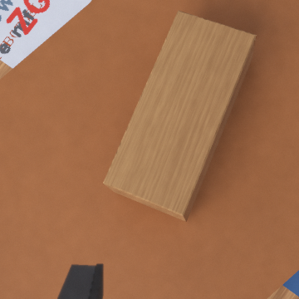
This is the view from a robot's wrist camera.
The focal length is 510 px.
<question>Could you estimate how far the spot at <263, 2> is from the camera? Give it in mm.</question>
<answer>345 millimetres</answer>
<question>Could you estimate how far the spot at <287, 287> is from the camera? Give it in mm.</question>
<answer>305 millimetres</answer>
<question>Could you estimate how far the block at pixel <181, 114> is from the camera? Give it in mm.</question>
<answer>295 millimetres</answer>
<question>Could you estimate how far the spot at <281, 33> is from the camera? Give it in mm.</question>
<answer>339 millimetres</answer>
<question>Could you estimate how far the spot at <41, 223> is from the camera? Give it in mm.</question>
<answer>329 millimetres</answer>
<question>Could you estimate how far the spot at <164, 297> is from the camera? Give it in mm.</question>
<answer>310 millimetres</answer>
